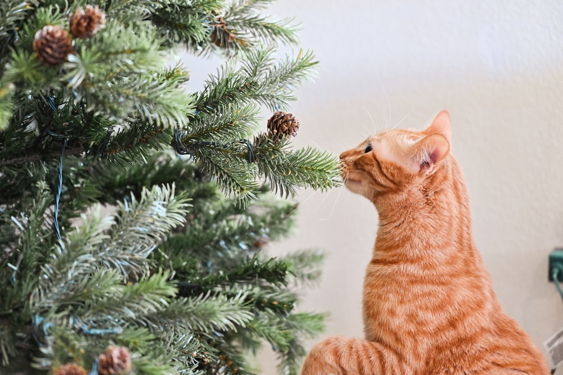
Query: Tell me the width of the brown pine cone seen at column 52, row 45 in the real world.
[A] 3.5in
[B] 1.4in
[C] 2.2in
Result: B
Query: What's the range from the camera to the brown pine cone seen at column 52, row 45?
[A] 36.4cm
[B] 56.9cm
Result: B
